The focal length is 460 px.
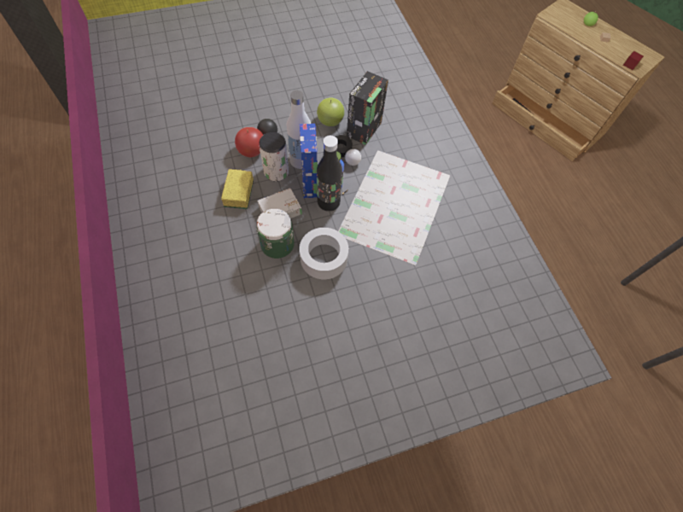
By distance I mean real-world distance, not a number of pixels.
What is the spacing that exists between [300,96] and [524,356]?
2.544 feet

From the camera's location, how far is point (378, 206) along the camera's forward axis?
120.3cm

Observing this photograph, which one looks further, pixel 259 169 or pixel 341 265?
pixel 259 169

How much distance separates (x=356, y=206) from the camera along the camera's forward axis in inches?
47.31

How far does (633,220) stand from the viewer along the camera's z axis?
227.2cm

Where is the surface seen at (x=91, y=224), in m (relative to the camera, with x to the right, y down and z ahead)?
(-0.549, -0.068, 1.018)

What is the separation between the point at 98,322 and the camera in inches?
35.71

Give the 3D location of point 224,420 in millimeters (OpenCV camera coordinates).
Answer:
(-238, 336, 947)

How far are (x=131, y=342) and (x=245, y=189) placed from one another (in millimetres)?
446

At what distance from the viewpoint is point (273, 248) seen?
107.2 cm

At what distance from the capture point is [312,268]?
1.064m

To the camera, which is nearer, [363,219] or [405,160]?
[363,219]

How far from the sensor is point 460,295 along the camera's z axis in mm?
1096

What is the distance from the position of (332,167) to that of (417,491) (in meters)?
1.269

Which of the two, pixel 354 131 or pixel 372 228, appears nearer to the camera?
pixel 372 228

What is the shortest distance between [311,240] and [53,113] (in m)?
2.103

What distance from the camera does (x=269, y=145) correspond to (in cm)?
112.7

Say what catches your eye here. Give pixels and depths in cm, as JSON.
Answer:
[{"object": "sponge", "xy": [237, 189], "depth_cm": 116.7}, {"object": "bottle", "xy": [329, 177], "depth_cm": 106.6}, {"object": "can", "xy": [274, 156], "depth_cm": 113.5}]
